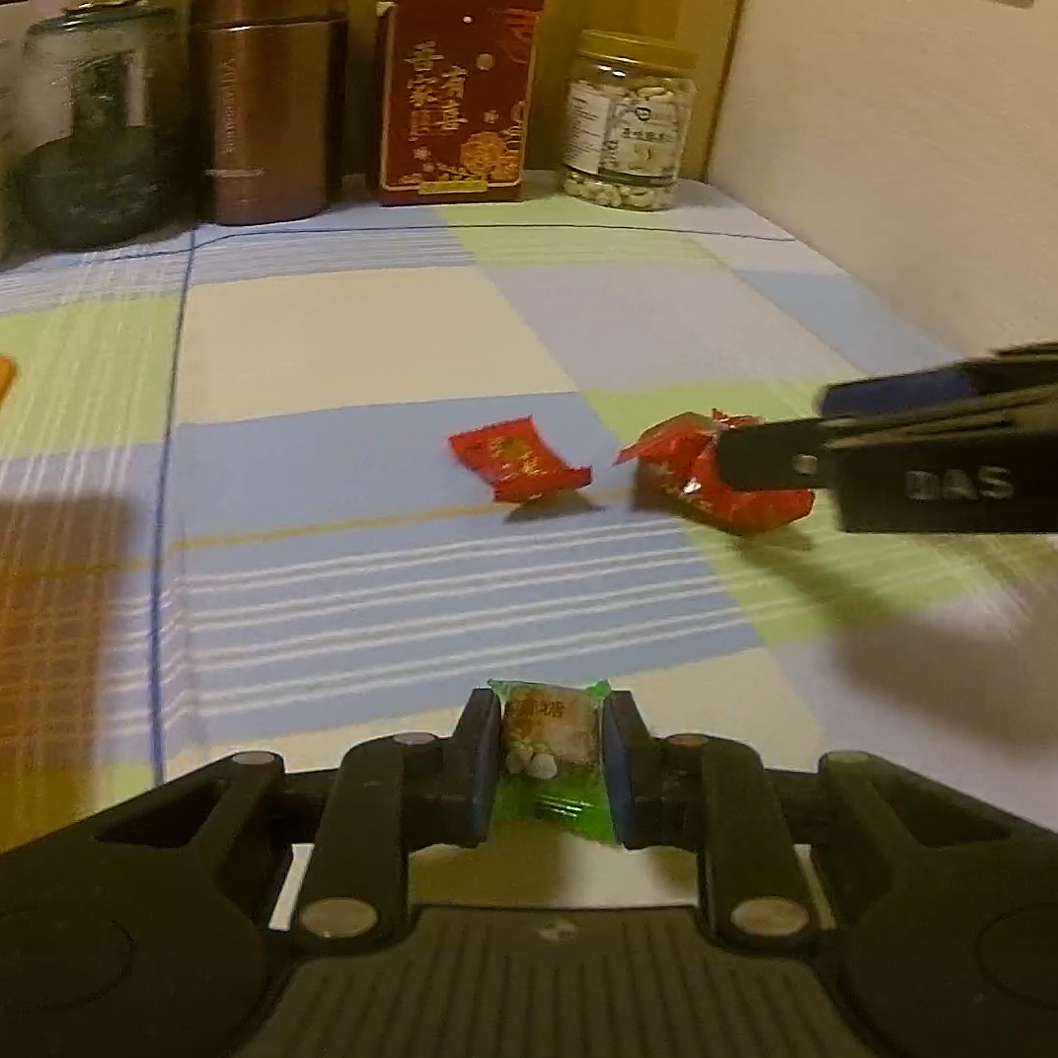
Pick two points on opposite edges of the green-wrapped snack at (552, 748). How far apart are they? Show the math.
Physical span ≈ 2.8 cm
Edge pixels: (551, 685), (554, 821)
Apparent span = sqrt((554 - 551)^2 + (821 - 685)^2) = 136 px
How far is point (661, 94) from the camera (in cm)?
48.6
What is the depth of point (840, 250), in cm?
52.7
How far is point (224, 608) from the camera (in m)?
0.201
